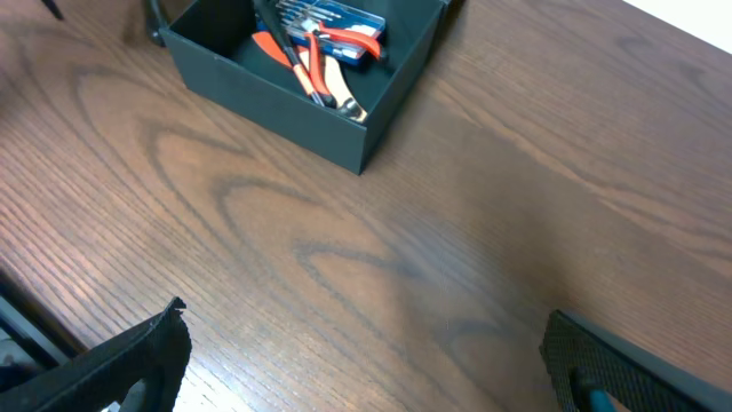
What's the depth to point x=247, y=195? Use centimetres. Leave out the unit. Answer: 34.3
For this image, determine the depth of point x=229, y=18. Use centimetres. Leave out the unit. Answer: 38.4
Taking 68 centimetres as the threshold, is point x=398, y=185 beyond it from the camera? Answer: No.
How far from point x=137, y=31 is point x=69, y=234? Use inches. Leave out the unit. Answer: 9.4
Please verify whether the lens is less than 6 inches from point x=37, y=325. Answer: No.
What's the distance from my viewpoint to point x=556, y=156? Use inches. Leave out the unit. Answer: 15.8
